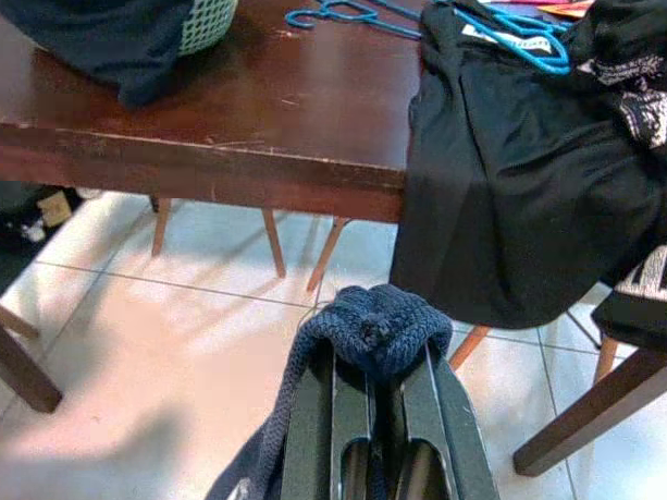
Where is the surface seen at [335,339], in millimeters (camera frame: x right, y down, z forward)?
(0, 17, 82)

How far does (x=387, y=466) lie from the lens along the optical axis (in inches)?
2.94

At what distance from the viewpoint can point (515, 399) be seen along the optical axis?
38.58 inches

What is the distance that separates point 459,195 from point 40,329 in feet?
3.529

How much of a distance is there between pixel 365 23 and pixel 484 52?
18.5 cm

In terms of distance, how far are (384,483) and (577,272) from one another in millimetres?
376

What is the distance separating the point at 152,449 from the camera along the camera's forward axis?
0.875 m

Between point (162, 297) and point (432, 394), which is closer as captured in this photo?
point (432, 394)

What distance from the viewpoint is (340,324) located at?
0.277 feet

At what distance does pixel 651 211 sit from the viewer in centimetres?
34.9

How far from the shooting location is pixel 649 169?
13.95 inches

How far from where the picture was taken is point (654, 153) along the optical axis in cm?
35.1

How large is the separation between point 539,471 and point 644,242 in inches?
26.30

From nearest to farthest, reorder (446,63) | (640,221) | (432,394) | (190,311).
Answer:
1. (432,394)
2. (640,221)
3. (446,63)
4. (190,311)

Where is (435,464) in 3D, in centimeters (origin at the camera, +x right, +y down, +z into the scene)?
(1.6, 3.3, 6.7)

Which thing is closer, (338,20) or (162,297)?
(338,20)

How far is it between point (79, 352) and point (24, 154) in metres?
0.757

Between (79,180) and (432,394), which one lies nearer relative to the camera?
(432,394)

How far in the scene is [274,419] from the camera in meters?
0.086

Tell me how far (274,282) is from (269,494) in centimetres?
111.7

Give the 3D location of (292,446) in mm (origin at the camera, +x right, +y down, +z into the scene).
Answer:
(-7, 31, 70)

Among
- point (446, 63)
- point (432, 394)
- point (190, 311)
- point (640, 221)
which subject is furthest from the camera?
point (190, 311)

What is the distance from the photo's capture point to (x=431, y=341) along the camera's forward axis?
0.087 meters
